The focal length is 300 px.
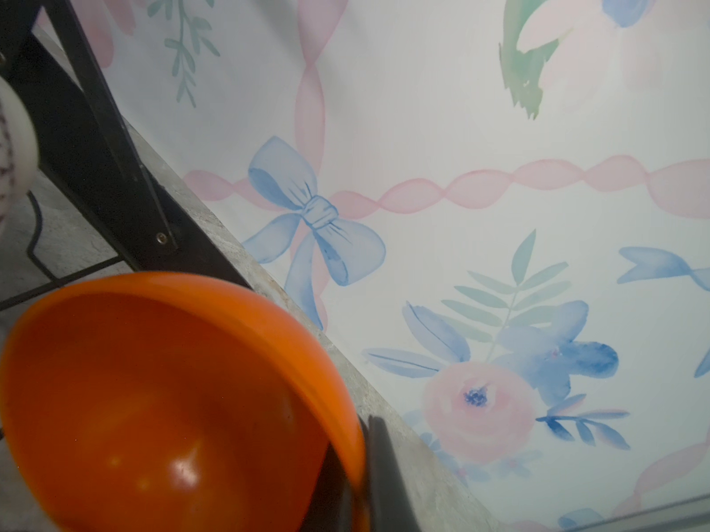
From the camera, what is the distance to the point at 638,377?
29.1cm

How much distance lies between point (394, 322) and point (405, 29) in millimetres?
231

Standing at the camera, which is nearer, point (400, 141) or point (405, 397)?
point (400, 141)

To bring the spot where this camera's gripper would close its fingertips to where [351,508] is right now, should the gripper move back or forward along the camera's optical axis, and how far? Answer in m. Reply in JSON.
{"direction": "back", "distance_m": 0.028}

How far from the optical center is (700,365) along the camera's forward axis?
277mm

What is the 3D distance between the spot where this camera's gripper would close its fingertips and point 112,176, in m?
0.15

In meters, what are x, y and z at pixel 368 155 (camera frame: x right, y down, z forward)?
(0.011, -0.086, 0.247)

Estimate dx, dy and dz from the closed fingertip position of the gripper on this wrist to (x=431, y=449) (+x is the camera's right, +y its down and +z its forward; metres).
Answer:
(0.093, 0.159, 0.267)

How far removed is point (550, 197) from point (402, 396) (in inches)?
9.38

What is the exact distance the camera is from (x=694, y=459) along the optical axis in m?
0.32

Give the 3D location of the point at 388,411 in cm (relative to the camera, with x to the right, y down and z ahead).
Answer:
(3.6, 14.8, 32.2)

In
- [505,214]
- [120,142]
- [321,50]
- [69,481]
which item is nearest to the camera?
[69,481]

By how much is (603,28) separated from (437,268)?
0.19 meters

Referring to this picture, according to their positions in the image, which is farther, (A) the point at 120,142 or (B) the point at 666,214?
(B) the point at 666,214

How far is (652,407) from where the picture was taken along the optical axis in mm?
301

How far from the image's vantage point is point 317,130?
0.803ft

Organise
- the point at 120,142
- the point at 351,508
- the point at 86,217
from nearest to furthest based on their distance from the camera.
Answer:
1. the point at 351,508
2. the point at 120,142
3. the point at 86,217

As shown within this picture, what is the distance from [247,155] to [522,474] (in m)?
0.45

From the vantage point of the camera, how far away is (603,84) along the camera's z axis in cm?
20.9

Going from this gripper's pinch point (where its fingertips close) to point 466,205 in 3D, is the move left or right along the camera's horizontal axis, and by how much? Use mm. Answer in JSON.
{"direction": "right", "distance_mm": 95}

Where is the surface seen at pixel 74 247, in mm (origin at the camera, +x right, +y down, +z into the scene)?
(-136, -9, 145)

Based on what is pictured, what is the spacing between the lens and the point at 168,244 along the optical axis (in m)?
0.15

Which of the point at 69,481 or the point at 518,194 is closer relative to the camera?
the point at 69,481

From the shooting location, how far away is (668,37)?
0.640ft

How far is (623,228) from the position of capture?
0.24 m

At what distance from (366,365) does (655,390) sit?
291 mm

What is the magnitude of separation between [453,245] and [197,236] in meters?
0.20
